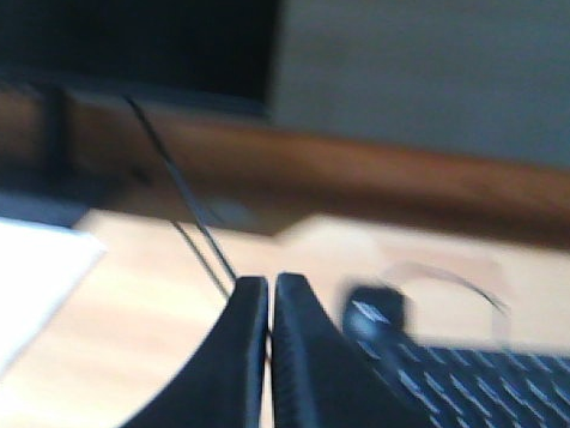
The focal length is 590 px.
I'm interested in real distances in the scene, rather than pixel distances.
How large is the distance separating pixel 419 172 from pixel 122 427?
704 millimetres

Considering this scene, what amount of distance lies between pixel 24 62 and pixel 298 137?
1.080 ft

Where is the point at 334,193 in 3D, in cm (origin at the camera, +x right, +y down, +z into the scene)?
(6.4, -2.7, 77.0)

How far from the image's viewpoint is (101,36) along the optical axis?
0.540 meters

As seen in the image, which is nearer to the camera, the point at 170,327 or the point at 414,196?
the point at 170,327

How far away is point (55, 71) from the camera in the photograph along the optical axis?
1.836ft

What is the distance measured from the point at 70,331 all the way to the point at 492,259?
0.446 meters

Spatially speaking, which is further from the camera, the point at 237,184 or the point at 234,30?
the point at 237,184

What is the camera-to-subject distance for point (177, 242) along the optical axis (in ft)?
2.067

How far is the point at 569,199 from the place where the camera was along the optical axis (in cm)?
73.9

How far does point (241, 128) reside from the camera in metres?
0.747

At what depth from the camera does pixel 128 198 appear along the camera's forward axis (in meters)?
0.703

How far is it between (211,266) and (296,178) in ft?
0.704

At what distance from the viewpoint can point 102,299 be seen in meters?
0.531

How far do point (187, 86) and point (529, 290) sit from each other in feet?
1.314

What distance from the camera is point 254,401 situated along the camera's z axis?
0.077m

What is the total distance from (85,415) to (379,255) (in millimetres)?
346

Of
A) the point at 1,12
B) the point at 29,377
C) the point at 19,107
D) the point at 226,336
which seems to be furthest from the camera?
the point at 19,107

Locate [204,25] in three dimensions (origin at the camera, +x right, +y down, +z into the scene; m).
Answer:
(-0.073, -0.170, 0.524)

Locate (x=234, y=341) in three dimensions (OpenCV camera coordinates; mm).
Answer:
(-8, 19, 91)

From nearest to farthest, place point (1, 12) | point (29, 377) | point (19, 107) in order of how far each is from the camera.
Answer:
point (29, 377) < point (1, 12) < point (19, 107)

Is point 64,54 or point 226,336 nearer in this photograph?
point 226,336

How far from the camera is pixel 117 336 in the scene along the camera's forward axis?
19.29 inches
